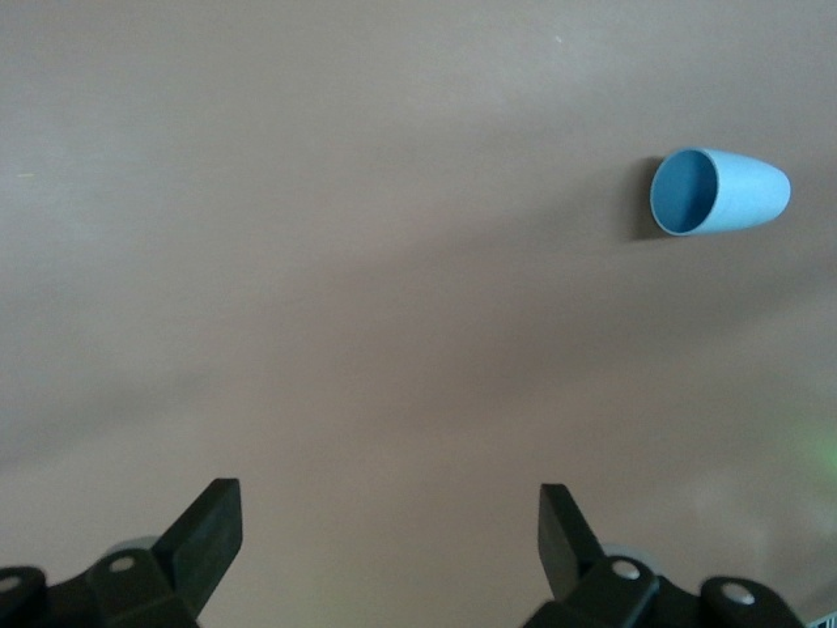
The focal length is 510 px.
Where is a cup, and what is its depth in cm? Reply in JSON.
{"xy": [730, 203], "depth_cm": 43.2}
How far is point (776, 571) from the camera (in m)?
0.711
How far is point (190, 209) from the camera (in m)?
0.398
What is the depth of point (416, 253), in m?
0.452
